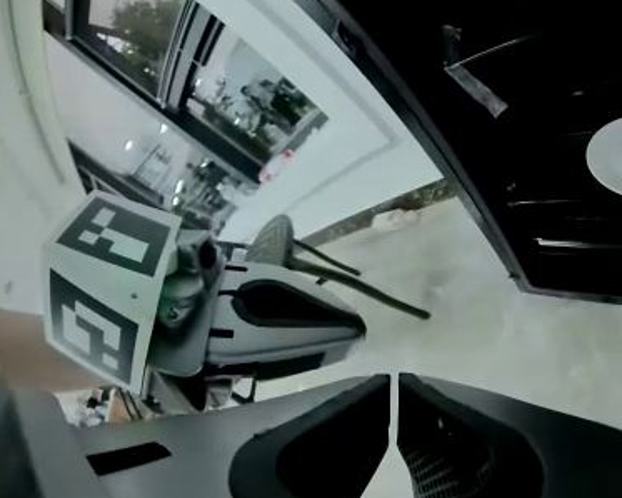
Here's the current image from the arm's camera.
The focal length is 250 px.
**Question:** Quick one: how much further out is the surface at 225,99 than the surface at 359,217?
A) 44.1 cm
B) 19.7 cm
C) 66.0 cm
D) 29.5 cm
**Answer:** B

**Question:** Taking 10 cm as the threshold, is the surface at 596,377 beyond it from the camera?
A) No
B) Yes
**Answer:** B

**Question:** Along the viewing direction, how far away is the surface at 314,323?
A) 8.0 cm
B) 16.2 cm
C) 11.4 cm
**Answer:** B

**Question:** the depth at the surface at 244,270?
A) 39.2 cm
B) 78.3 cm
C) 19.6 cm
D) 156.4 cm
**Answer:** C

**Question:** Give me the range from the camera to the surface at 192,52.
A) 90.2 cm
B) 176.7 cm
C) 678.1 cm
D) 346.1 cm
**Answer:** A

